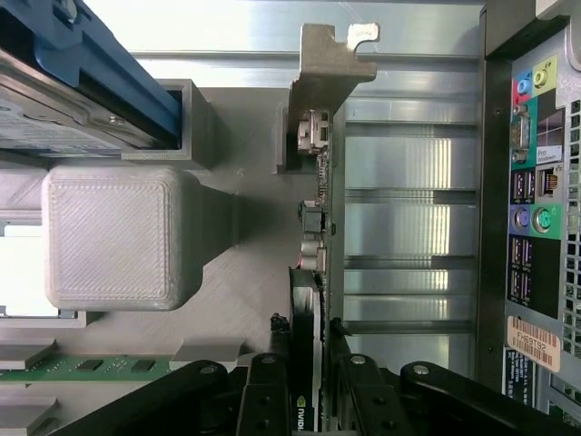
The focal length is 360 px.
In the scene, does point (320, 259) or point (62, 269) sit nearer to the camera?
point (62, 269)

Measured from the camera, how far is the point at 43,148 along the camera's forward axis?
17.3cm

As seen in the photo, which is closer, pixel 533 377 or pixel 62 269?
pixel 62 269

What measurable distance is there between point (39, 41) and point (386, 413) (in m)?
0.11

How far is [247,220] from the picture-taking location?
0.690 ft

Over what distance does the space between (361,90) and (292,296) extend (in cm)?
13.9

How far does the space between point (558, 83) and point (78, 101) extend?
0.651ft

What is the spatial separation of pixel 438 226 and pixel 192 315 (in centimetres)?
15.9

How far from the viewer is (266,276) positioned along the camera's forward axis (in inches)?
8.34

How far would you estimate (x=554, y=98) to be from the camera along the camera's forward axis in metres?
0.17

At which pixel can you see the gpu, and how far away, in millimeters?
(306, 372), 133 millimeters

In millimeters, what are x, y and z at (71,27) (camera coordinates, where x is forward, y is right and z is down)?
(85, -52, -47)

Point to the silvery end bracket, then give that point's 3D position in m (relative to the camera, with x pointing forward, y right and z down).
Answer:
[327, 68], at (0.095, 0.010, -0.041)

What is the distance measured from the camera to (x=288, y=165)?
0.19 m

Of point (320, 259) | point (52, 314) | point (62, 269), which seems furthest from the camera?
point (52, 314)

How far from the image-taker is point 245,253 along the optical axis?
21.1 centimetres

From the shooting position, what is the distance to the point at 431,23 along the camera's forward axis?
21.3cm

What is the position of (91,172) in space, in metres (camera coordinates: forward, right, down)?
(0.068, -0.038, -0.010)

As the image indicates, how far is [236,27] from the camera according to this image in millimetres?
212
